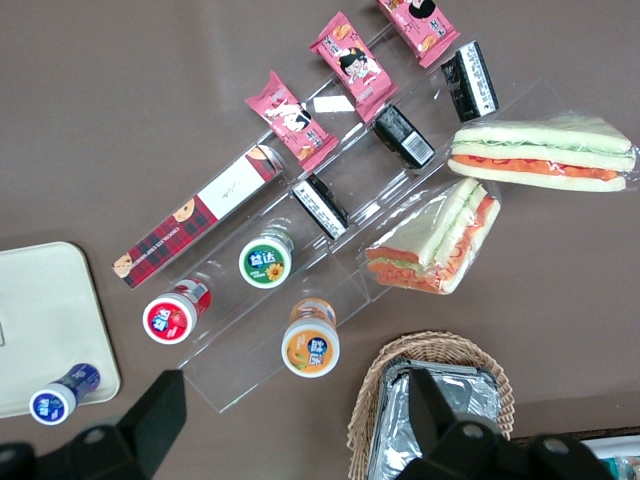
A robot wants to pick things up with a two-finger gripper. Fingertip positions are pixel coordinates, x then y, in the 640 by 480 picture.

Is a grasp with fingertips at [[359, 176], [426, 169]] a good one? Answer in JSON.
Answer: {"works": false, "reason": "slips"}

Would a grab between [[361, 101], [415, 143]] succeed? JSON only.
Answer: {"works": false, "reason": "finger_hits_object"}

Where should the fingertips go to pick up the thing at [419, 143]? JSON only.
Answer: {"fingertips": [[384, 157], [417, 123]]}

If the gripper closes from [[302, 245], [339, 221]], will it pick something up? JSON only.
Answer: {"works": false, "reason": "finger_hits_object"}

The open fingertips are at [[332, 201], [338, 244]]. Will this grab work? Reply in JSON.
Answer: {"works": false, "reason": "finger_hits_object"}

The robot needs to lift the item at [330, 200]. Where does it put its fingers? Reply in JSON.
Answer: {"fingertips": [[304, 219], [341, 189]]}

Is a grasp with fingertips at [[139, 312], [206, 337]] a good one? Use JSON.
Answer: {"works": true}

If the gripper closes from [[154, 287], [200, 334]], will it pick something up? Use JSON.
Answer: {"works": true}

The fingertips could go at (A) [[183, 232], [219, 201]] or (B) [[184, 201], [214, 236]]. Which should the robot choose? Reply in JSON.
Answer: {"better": "B", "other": "too_narrow"}

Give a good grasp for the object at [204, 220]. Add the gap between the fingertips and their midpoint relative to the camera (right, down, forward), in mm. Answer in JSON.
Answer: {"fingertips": [[185, 197], [217, 236]], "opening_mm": 62, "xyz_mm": [-156, -30, 491]}

